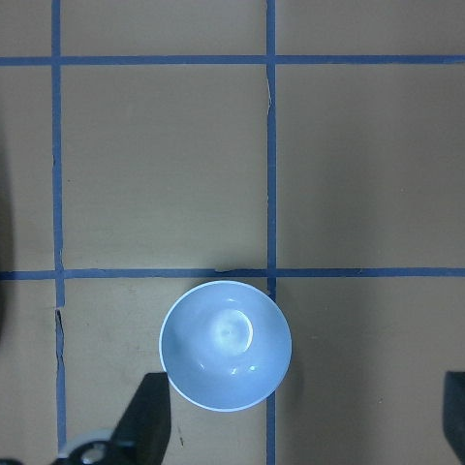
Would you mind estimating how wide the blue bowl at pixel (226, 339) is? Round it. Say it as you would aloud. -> fourteen centimetres
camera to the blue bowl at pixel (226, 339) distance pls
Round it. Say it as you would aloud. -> fifty-two centimetres
